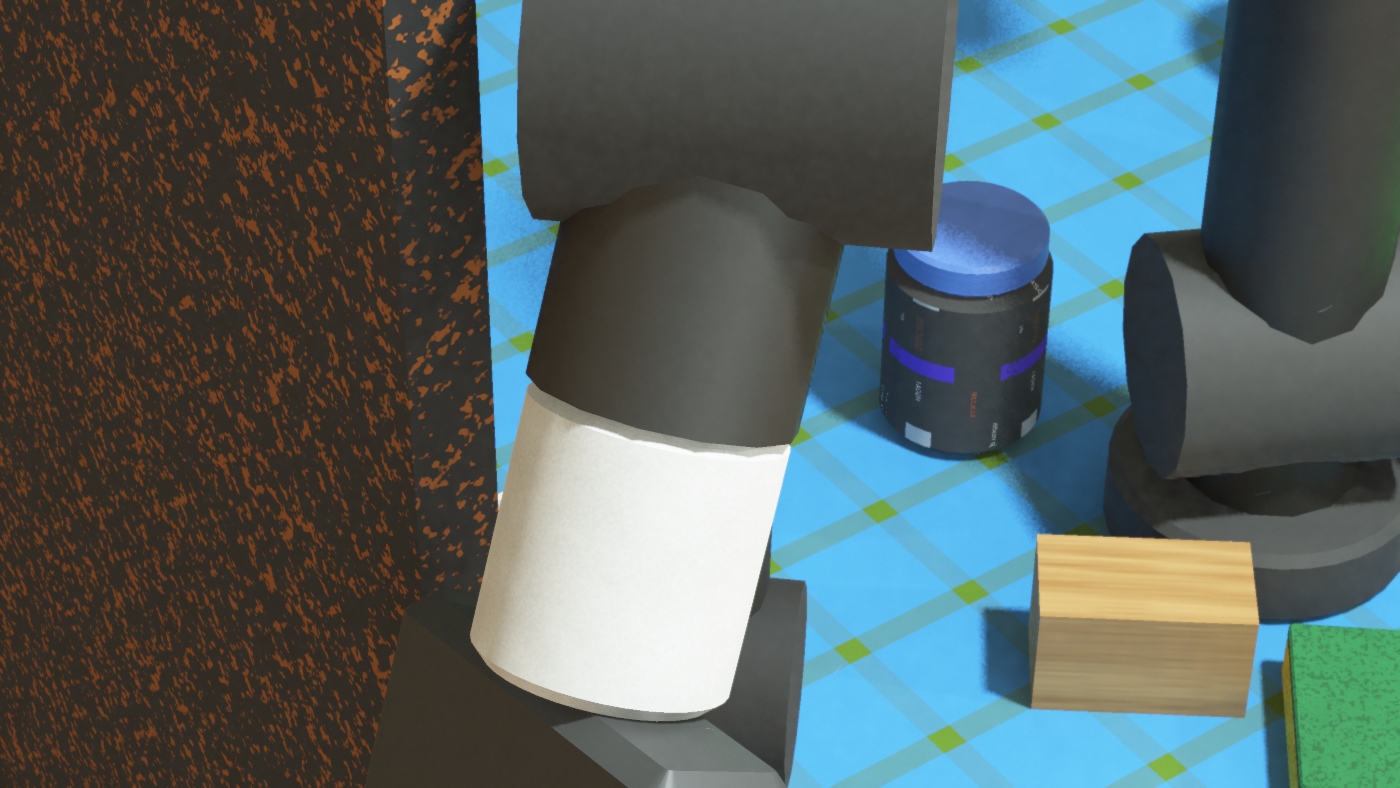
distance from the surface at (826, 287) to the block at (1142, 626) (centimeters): 66
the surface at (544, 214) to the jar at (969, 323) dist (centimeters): 74
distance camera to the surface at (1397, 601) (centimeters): 133
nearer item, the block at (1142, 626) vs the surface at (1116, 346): block at (1142, 626)
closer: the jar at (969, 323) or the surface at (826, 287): surface at (826, 287)
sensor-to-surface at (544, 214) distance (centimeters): 62
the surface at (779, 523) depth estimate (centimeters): 137
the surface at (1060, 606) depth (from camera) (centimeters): 126
